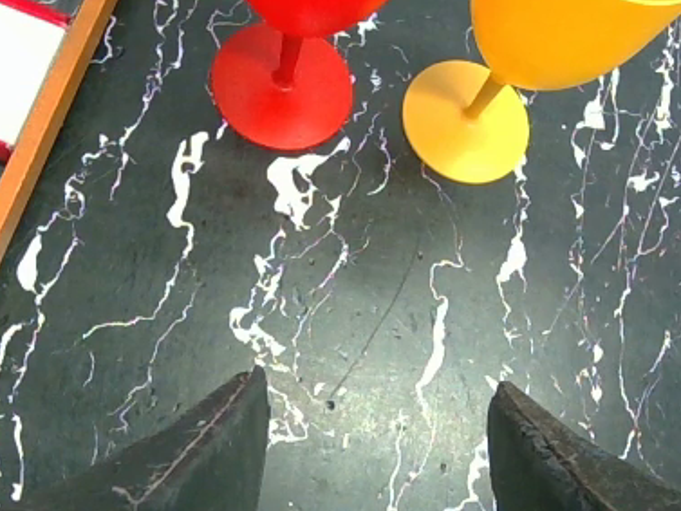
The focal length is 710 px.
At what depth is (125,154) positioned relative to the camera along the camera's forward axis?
0.358m

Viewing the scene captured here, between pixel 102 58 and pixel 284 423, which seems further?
pixel 102 58

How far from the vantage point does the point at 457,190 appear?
1.271 ft

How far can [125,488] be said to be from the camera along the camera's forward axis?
86 millimetres

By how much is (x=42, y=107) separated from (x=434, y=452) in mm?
243

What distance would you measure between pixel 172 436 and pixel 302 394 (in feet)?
0.770

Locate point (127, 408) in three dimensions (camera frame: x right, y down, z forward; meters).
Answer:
(-0.097, 0.070, 0.324)

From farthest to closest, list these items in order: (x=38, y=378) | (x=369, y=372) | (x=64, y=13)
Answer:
(x=64, y=13) > (x=369, y=372) > (x=38, y=378)

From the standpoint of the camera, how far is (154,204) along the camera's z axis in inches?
13.92

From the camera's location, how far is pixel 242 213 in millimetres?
361

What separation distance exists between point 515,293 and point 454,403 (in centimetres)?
7.0

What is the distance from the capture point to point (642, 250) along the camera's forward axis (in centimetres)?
39.9

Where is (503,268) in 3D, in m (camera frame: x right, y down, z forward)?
(0.088, 0.007, 0.379)

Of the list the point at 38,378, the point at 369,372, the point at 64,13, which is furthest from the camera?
the point at 64,13

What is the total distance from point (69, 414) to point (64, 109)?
0.140 metres

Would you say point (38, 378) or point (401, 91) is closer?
point (38, 378)

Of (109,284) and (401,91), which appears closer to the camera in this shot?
(109,284)

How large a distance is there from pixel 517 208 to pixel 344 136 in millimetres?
103

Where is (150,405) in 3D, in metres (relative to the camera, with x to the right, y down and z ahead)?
(-0.087, 0.069, 0.326)

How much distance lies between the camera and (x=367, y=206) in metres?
0.374

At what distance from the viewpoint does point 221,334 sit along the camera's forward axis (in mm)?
341

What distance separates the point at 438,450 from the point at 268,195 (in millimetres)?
154

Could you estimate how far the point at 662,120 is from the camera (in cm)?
42.8
